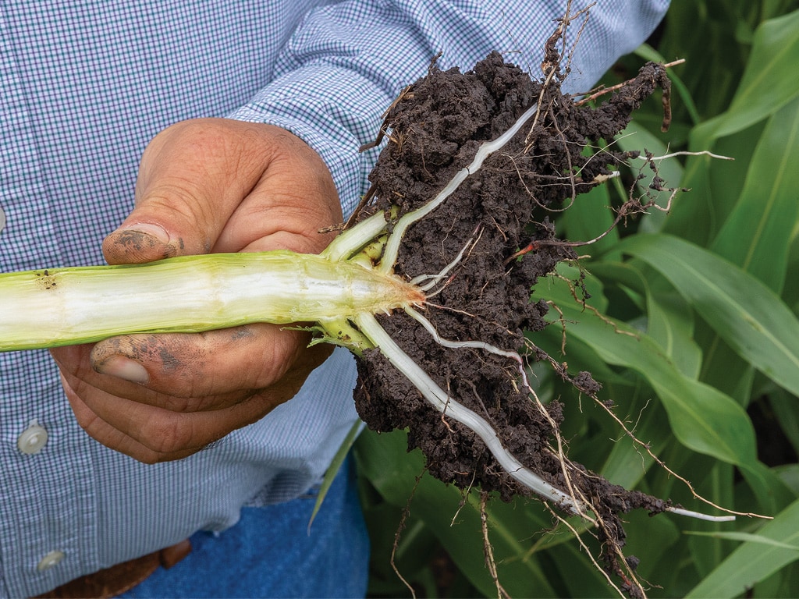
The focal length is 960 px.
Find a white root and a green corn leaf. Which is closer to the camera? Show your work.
White root: at (461, 414), depth ≈ 33.4 cm
Green corn leaf: at (667, 380), depth ≈ 42.9 cm
Comparison: 33.4 < 42.9
Closer to the camera: white root
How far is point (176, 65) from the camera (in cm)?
39.2
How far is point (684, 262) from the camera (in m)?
0.468
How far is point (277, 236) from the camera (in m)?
0.352
